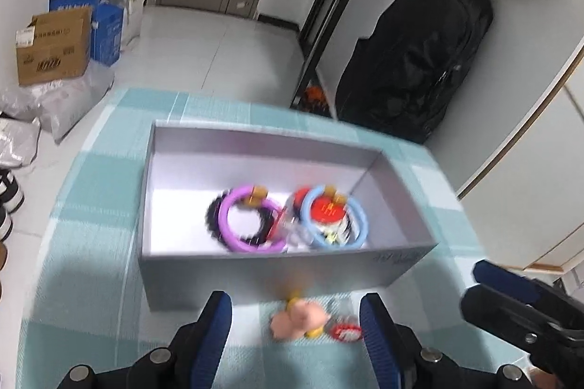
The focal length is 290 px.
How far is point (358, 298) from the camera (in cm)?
21.0
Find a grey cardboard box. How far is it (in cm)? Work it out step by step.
Location: (191, 163)
Edges: (278, 132), (291, 296)
Size in the image = √((291 − 278)² + (296 − 132)²) = 165 px
True size ≈ 11.0 cm
Distance from the camera = focal length × true size / size in the image = 290 × 11.0 / 165 = 19.3 cm
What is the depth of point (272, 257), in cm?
13.1
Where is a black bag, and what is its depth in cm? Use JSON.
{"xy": [402, 75], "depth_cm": 45.7}
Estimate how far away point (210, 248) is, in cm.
19.0
